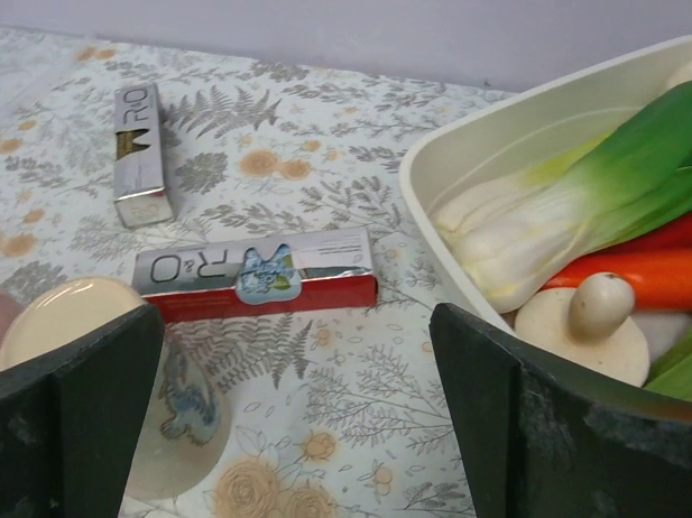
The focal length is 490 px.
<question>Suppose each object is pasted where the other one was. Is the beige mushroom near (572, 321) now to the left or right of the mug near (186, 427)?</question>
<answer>left</answer>
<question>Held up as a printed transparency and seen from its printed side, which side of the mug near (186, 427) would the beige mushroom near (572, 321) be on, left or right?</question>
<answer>right</answer>
